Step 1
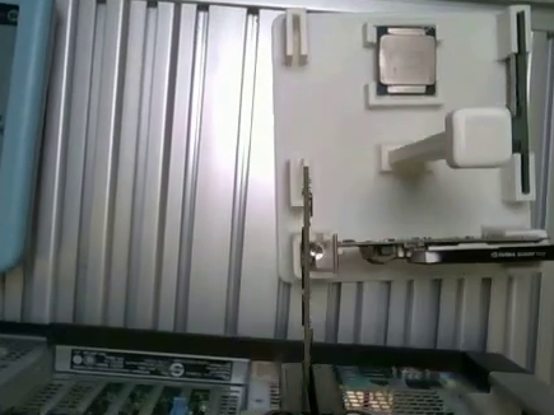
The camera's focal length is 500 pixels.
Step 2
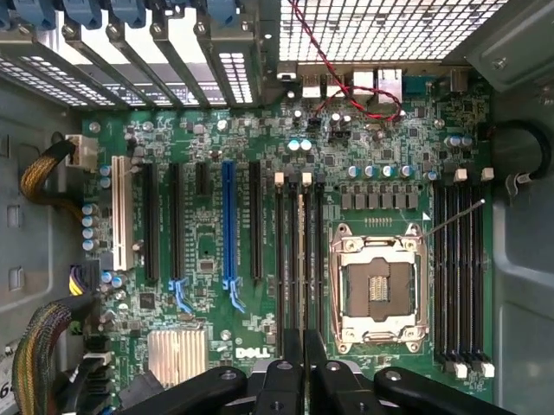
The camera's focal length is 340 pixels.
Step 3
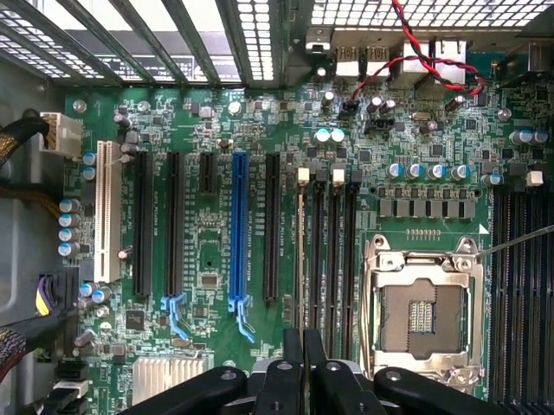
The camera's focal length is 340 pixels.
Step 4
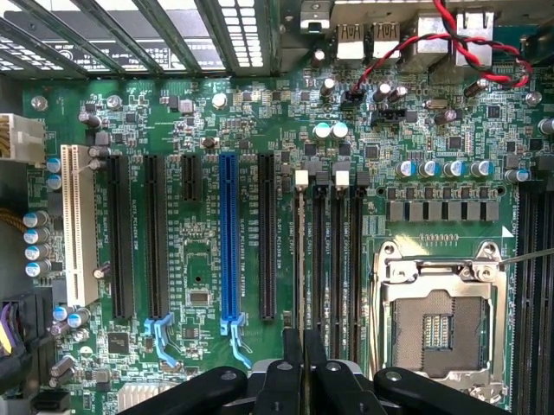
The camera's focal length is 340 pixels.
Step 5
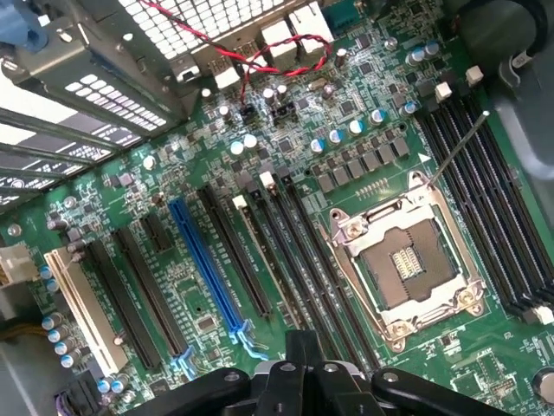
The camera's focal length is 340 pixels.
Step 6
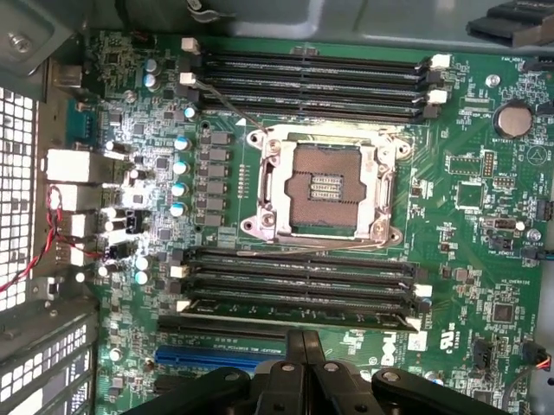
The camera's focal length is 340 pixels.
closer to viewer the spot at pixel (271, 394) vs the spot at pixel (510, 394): The spot at pixel (271, 394)
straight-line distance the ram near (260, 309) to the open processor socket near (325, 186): 8.7 cm
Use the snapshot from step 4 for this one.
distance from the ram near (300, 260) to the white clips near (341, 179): 5.2 cm
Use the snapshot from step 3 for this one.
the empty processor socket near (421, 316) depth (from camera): 21.5 cm
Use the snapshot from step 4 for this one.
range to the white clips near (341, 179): 17.1 cm
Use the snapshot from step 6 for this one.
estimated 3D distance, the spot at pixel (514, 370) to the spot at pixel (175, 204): 24.5 cm
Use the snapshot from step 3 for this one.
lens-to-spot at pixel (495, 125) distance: 21.6 cm
